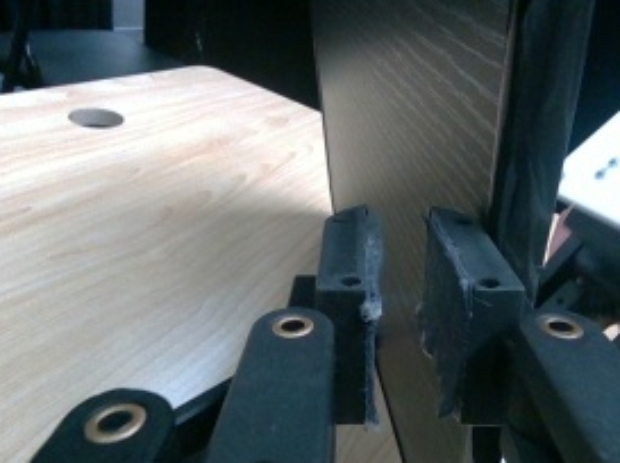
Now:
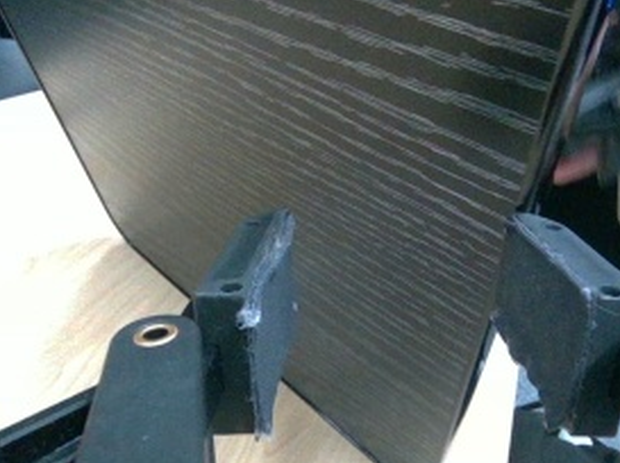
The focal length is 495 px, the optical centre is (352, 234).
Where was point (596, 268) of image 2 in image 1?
on the gripper
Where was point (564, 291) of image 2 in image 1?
on the gripper
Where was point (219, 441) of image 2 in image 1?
hidden
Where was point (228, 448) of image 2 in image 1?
hidden
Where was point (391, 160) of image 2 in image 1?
moved
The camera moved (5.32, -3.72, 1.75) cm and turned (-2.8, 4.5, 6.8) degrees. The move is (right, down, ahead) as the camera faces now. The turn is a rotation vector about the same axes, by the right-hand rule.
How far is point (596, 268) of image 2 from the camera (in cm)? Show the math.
In image 1: it moves with the camera, so can't triangulate
Depth ≈ 8.0 cm
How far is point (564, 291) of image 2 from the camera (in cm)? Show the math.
In image 1: it moves with the camera, so can't triangulate
Depth ≈ 7.8 cm
